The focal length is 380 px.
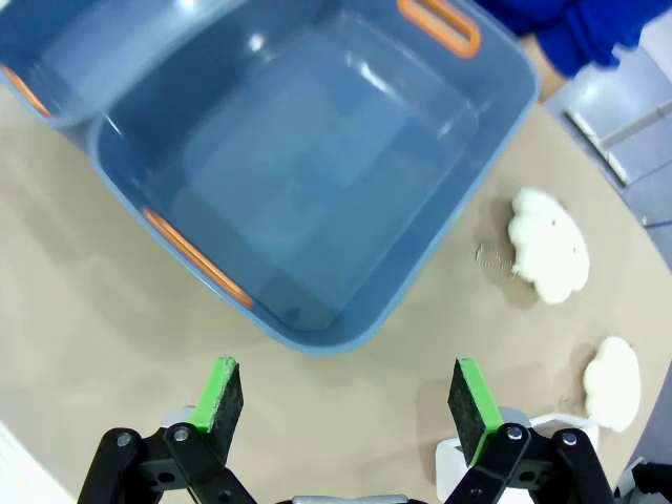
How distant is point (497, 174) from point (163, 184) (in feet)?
0.930

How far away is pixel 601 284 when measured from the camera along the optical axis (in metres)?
0.327

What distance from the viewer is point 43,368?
239 mm

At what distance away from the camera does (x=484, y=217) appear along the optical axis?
0.311 meters

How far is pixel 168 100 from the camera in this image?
0.235m

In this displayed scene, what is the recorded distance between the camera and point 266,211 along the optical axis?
0.901 feet

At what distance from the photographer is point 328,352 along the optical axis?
7.27 inches

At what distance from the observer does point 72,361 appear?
24.5 cm

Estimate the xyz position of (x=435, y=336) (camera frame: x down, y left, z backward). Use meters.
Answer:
(0.061, -0.078, -0.293)

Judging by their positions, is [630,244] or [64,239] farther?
[630,244]

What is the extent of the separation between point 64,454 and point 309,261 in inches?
10.62

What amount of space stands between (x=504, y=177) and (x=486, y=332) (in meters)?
0.140

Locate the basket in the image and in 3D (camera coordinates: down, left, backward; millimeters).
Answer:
(294, 179), at (-61, 32, -281)

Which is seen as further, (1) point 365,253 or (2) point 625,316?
(2) point 625,316

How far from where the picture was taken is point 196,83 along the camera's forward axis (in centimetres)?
24.8

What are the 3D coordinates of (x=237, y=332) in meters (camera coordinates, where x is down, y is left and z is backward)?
(0.054, 0.073, -0.270)

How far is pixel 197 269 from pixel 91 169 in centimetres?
17.7

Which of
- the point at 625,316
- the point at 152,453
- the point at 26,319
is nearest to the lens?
the point at 152,453
